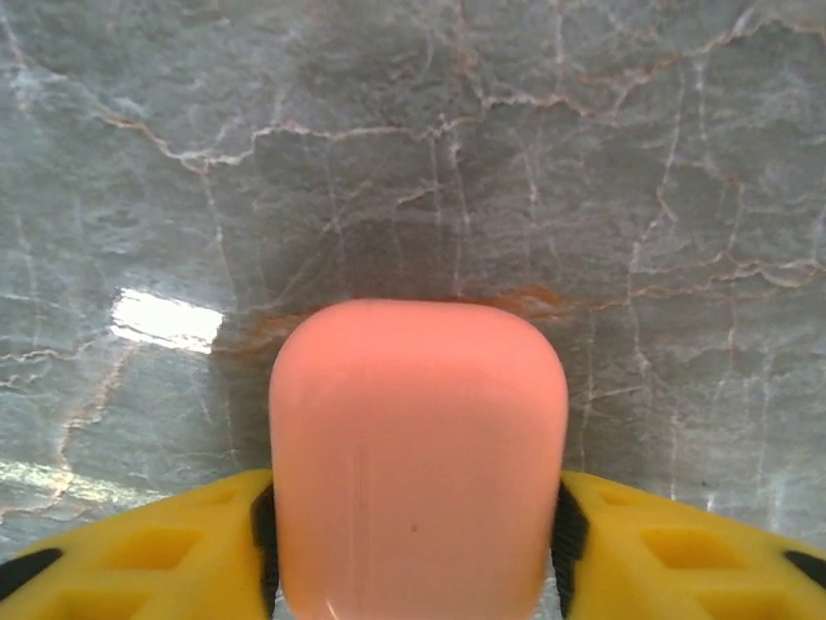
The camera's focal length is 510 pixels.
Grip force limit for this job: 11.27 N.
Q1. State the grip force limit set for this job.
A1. The grip force limit is 11.27 N.

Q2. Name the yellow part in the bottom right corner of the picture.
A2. a gripper finger

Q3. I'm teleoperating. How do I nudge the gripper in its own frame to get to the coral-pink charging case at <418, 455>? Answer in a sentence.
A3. Head 0.0 centimetres to the left, 2.1 centimetres up and 1.2 centimetres back.

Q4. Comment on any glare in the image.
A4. There is a bright white reflection on the shiny surface at the left.

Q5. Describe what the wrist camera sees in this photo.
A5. A smooth, rounded coral-pink object sits at the bottom centre, between two yellow gripper fingers with black inner edges. Behind it is a grey, marble-like surface crossed by white and rust-coloured veins. A bright patch of reflected light shows on the left.

